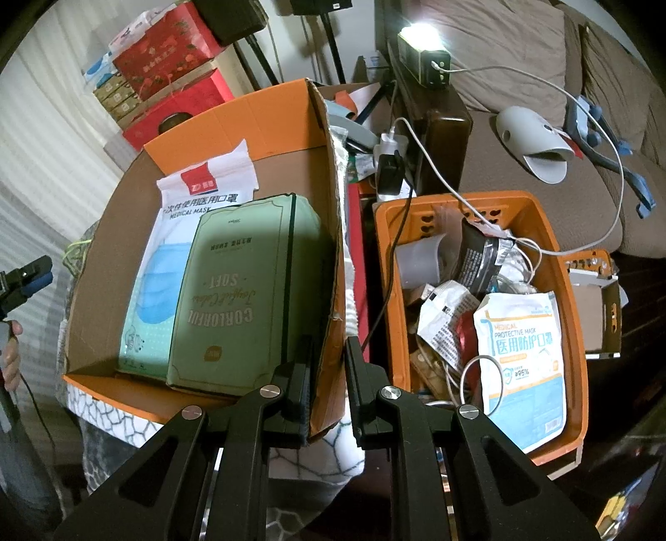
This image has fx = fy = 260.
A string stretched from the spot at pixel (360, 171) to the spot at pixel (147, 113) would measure 60.0 cm.
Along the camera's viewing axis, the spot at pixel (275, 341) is 11.6 cm out.
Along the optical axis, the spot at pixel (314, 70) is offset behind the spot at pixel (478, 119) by 30.5 cm.
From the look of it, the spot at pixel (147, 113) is 45.9 cm from the camera.
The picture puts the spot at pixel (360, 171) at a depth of 50.6 cm.
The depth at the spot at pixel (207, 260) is 14.6 cm.
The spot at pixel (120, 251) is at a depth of 22.1 cm.
